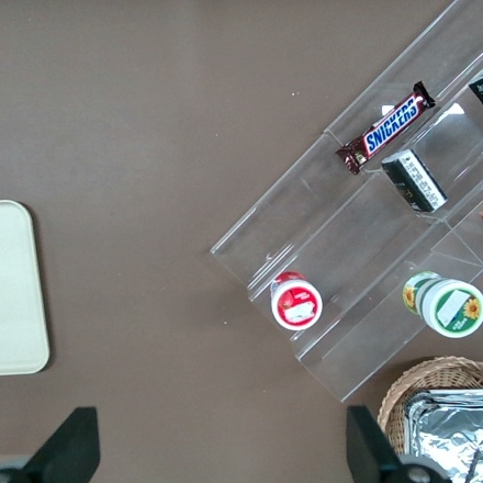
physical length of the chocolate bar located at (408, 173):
69 millimeters.
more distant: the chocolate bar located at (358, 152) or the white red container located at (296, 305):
The chocolate bar.
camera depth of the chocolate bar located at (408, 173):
429 millimeters.
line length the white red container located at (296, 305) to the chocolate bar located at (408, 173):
170 millimeters.
